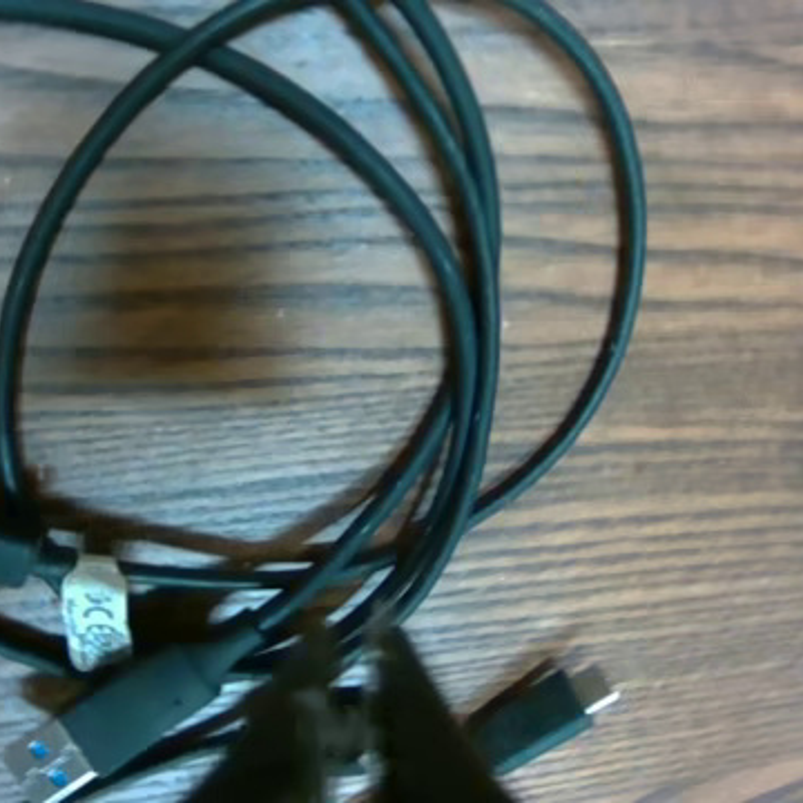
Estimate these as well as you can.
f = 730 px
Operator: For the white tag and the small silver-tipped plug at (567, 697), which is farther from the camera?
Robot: The small silver-tipped plug.
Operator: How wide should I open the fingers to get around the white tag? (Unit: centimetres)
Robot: 1.1cm.
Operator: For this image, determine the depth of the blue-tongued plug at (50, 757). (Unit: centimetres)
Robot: 13.0cm.
